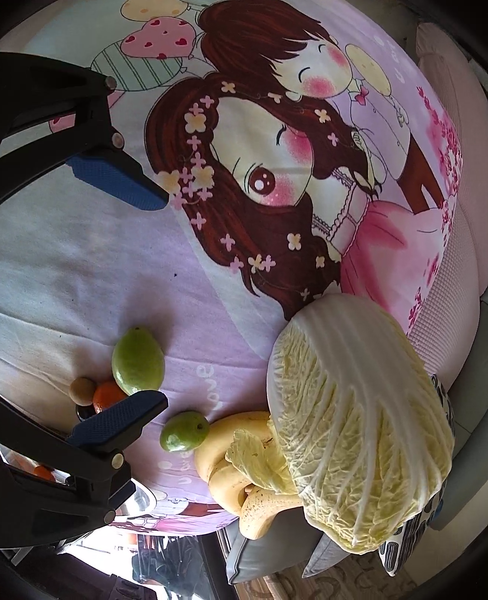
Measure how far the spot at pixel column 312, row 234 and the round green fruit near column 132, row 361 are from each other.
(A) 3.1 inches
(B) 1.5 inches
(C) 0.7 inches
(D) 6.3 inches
D
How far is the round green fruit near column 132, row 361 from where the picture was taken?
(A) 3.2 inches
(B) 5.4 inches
B
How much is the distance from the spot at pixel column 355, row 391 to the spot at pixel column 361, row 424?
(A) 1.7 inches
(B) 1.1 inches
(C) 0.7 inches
C
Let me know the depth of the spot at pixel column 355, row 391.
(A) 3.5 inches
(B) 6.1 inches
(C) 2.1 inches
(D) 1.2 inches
A
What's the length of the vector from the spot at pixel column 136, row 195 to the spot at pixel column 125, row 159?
0.9 inches
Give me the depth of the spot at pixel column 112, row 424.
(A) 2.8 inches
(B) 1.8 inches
A
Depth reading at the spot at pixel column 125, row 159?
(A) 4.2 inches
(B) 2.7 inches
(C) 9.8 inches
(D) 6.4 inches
B
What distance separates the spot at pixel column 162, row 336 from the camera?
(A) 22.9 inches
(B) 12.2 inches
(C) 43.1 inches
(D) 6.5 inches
D
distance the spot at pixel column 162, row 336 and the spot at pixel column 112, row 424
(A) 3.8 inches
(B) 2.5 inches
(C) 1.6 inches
A
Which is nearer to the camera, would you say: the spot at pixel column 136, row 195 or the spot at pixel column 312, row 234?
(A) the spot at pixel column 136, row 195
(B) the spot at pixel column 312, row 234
A
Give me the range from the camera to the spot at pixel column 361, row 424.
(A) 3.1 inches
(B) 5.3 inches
A
